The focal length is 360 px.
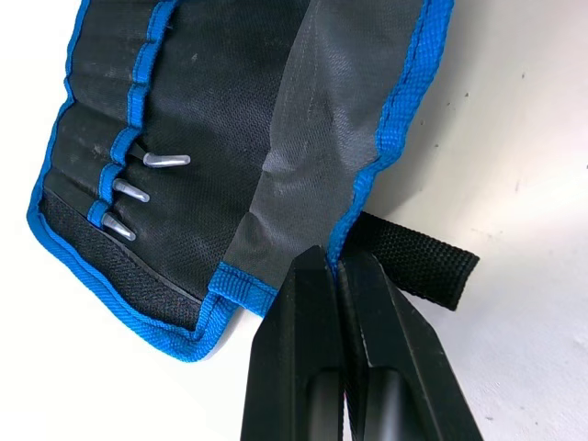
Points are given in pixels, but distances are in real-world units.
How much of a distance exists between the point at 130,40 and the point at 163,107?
41mm

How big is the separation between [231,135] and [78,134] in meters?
0.101

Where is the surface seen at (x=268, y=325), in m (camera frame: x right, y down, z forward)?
(-0.005, 0.020, 0.069)

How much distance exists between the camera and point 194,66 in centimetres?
14.3

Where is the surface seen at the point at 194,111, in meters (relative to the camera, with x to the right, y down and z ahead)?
(-0.039, -0.043, 0.142)

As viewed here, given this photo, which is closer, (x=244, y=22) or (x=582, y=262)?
(x=582, y=262)

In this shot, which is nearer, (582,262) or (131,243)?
(582,262)

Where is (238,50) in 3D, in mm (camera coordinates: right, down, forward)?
(-20, -62, 132)

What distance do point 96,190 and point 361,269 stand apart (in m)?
0.140

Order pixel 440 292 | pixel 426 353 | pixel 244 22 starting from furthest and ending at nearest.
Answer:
pixel 244 22
pixel 440 292
pixel 426 353

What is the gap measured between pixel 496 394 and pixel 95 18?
0.230m

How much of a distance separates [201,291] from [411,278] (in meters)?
0.074

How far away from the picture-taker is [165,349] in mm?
137

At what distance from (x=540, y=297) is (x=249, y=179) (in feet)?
0.301

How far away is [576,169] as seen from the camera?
0.277 ft

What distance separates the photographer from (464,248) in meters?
0.094

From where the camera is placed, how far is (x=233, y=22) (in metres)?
0.135

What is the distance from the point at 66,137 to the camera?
0.623ft

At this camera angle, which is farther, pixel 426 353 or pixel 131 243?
pixel 131 243

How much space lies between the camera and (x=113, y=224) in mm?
160

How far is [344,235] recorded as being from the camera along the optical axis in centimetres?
9.4

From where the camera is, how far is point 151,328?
0.467 feet

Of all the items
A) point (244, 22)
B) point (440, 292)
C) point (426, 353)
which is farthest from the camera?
point (244, 22)
